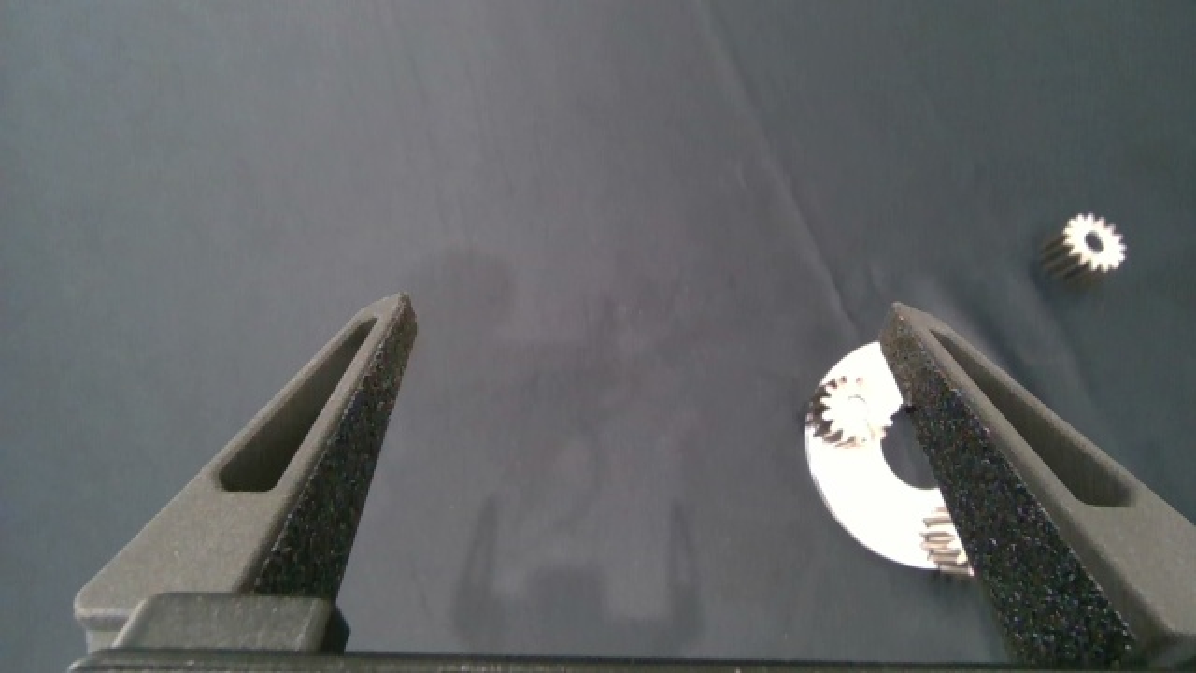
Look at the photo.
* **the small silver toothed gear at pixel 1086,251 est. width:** 0.050 m.
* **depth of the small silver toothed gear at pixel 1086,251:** 0.407 m.
